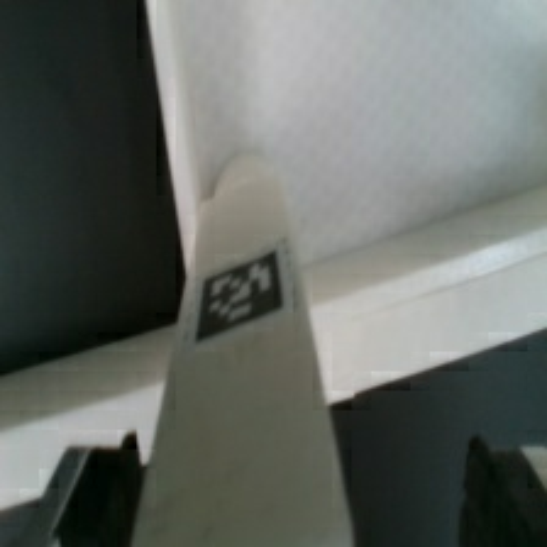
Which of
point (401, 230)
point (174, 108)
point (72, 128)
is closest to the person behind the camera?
point (174, 108)

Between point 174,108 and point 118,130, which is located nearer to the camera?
point 174,108

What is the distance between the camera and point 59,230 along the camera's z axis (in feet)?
0.56

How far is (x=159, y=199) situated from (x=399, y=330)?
0.362ft

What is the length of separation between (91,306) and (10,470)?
49mm

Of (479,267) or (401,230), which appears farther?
(401,230)

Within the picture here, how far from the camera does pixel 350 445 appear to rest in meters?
0.21

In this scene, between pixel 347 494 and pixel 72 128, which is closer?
pixel 72 128

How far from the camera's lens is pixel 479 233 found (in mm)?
171

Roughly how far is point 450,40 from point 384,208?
0.05m

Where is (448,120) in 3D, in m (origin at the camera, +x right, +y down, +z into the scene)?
(0.078, -0.038, 0.177)

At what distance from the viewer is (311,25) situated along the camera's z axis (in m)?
0.16

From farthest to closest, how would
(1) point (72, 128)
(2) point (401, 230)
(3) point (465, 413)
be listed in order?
(3) point (465, 413) > (2) point (401, 230) > (1) point (72, 128)

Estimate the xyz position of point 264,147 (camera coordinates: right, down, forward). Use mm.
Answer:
(-6, -30, 171)

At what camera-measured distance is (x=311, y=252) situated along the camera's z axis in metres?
0.18

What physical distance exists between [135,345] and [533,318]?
0.18 m

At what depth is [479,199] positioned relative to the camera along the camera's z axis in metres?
0.18

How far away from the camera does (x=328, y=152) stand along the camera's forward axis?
0.17 m

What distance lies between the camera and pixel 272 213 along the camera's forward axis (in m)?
0.13

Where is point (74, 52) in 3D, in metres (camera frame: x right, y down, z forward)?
(-0.082, -0.049, 0.157)

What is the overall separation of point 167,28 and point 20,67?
6.8cm

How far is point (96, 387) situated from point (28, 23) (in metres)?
0.09

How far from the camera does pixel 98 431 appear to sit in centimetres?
16.0
